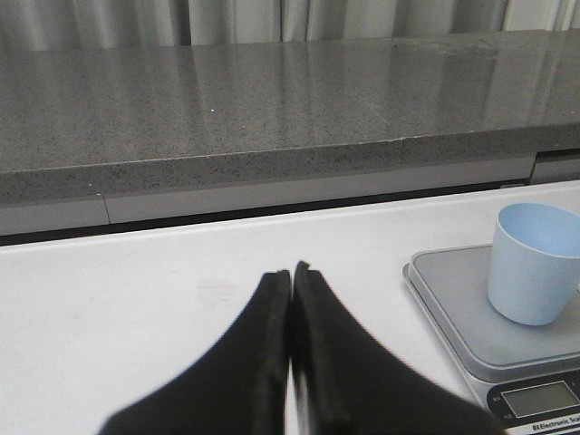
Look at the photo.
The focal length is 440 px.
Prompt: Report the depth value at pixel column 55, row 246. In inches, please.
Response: About 21.0 in.

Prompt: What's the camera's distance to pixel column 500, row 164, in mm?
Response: 638 mm from the camera.

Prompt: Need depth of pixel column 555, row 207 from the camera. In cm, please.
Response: Depth: 37.1 cm.

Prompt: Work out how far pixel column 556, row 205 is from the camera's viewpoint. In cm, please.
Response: I'd say 60.7 cm.

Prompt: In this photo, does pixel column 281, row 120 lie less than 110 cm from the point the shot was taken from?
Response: yes

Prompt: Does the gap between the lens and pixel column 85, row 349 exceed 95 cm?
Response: no

